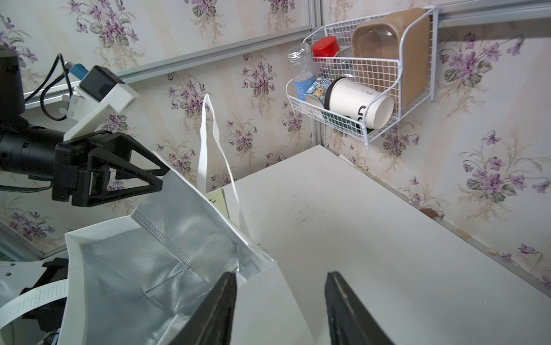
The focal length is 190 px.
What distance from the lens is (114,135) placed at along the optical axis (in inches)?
10.79

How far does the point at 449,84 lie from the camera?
38.9cm

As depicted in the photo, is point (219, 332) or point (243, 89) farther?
point (243, 89)

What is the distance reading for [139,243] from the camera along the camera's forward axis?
277mm

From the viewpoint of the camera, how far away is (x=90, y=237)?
0.795ft

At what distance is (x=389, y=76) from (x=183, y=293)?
0.54 meters

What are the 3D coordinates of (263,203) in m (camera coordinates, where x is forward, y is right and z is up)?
(0.599, -0.043, -0.092)

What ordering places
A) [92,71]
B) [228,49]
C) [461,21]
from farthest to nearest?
[228,49] → [461,21] → [92,71]

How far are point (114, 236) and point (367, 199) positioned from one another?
0.55 meters

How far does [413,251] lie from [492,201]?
17.3 centimetres

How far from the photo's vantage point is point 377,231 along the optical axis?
1.508 feet

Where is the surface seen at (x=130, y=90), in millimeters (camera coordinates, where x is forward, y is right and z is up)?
(240, -184, 93)

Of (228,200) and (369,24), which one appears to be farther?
(228,200)

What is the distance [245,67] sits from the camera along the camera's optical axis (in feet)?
2.05

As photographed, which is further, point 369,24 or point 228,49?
point 228,49

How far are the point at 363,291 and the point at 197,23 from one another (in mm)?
719

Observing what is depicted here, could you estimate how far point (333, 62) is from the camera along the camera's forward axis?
18.69 inches

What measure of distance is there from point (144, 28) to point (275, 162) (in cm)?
55.9

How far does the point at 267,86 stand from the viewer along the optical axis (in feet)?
2.24

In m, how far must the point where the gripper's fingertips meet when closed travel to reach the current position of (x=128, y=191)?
0.24

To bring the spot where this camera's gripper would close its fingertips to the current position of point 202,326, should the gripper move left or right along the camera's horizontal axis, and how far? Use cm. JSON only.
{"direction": "left", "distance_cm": 2.4}

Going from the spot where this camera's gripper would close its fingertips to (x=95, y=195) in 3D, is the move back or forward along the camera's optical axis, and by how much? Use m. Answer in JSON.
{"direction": "forward", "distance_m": 0.131}

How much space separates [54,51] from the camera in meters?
0.44

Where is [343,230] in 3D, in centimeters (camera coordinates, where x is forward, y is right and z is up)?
(47.7, 16.2, -13.5)

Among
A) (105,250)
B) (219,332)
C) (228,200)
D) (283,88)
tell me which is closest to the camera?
(219,332)

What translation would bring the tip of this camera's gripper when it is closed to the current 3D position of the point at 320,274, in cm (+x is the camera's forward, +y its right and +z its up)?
(30.6, 9.0, -15.0)

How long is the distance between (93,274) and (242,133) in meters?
0.55
